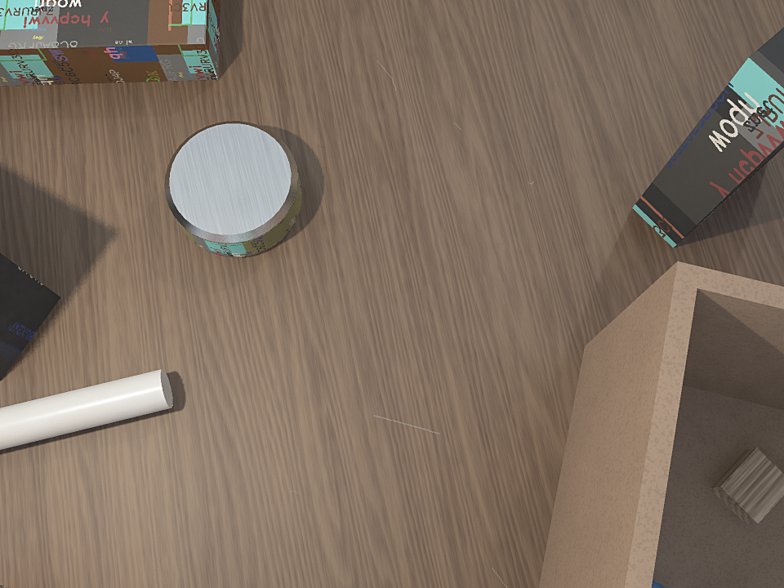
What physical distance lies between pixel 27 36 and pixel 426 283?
30.7 cm

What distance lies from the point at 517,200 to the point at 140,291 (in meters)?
0.26

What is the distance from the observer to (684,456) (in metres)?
0.50

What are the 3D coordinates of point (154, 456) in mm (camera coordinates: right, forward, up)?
(-146, 496, -100)

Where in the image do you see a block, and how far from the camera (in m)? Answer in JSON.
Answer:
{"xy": [750, 486], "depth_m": 0.474}

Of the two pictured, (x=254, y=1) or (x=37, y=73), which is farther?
(x=254, y=1)

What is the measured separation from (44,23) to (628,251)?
41.4 centimetres

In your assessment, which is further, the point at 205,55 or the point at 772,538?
the point at 205,55

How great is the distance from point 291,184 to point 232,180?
0.124 feet

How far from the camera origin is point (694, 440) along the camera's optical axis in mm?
499

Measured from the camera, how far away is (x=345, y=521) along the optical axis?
1.595 feet

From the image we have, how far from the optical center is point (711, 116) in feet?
1.38

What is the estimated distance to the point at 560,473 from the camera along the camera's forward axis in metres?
0.49

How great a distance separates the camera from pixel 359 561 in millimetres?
480

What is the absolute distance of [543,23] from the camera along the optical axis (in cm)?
58.6

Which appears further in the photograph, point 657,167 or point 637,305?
point 657,167

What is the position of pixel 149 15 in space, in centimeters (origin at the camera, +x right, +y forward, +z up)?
(-16.0, 53.2, 18.4)

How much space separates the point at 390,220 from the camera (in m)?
0.54
